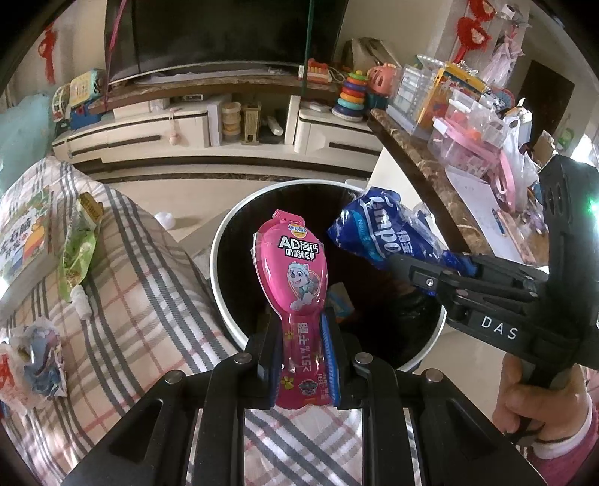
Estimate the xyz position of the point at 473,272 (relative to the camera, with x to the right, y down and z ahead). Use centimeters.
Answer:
(12.9, 1.2, 14.0)

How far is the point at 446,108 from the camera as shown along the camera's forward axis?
437 millimetres

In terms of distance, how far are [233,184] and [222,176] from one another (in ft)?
0.287

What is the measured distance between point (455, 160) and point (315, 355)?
0.567 m

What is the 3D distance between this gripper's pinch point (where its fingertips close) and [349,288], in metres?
0.207

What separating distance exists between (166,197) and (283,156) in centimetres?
57.8

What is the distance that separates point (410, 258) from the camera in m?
0.138

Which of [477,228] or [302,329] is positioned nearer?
[302,329]

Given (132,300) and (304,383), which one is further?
(132,300)

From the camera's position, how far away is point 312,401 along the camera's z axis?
0.290 ft

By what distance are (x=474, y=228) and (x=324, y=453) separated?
0.422m

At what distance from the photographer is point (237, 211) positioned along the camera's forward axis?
0.628 feet

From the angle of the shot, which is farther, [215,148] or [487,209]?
[215,148]

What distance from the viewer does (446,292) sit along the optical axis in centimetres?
10.9

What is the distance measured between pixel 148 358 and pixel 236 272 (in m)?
0.103

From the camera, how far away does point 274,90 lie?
0.768 m

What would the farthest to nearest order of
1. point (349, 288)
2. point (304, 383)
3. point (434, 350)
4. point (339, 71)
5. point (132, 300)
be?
point (339, 71) > point (434, 350) > point (349, 288) > point (132, 300) > point (304, 383)

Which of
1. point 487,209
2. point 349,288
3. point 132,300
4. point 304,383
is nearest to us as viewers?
point 304,383

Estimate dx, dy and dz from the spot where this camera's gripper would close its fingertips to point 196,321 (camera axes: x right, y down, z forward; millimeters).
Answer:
(-75, 11, 14)

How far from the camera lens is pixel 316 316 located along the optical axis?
4.20 inches

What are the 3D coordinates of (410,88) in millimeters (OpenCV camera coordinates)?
(317, -495, 491)

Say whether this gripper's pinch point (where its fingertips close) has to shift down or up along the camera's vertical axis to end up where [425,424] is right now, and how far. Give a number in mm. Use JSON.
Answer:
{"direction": "down", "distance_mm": 17}

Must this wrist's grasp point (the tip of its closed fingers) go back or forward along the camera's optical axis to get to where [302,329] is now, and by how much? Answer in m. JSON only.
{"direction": "back", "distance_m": 0.029}

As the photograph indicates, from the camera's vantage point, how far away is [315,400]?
89mm

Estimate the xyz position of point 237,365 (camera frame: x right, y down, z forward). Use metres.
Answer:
(-0.023, 0.039, 0.073)

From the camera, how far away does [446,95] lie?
40.3 cm

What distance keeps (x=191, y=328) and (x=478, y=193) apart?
0.619m
